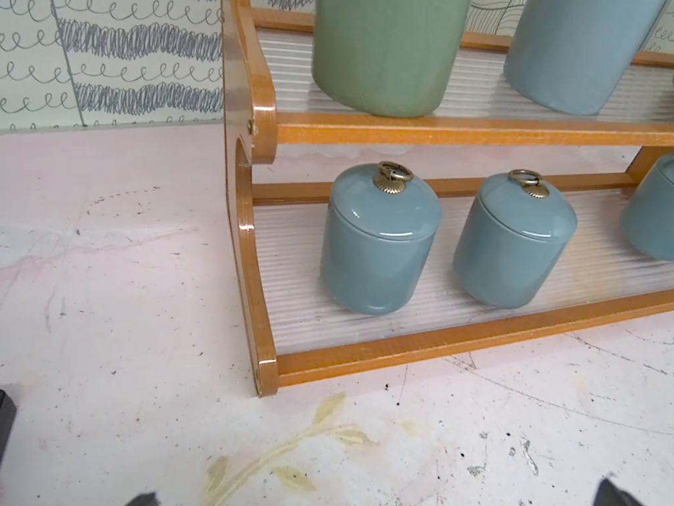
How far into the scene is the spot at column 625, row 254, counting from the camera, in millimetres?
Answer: 437 millimetres.
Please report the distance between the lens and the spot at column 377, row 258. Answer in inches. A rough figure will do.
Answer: 11 inches.
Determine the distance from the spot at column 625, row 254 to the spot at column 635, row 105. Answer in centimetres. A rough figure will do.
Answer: 17 centimetres.
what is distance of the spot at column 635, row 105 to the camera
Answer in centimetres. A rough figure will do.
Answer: 33 centimetres.
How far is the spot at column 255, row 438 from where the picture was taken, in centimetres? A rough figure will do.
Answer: 27 centimetres.
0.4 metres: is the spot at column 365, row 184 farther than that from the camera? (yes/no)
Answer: No.
